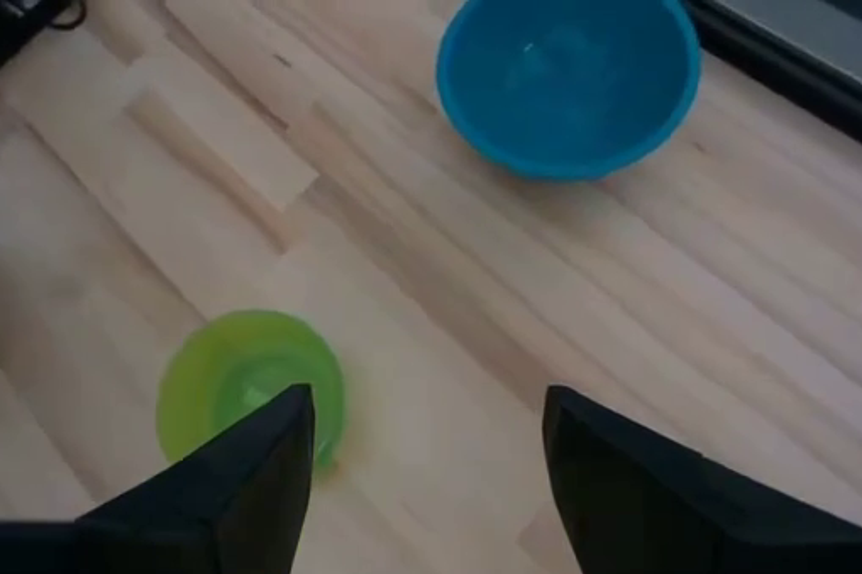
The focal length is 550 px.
<question>Would you say the gripper sits to the left of the light blue bowl seen at (x=566, y=73)?</question>
<answer>yes</answer>
<question>Looking at the picture, would you say the green bowl seen at (x=258, y=353) is left or right of the light blue bowl seen at (x=566, y=73)?</question>
<answer>left</answer>
<question>Tell me whether the green bowl seen at (x=258, y=353) needs to go down or up in the image to reach the light blue bowl seen at (x=566, y=73).</question>
<answer>up</answer>
<question>Is advancing the gripper 16 cm enough to take its fingertips past the green bowl seen at (x=258, y=353)?</question>
<answer>no</answer>
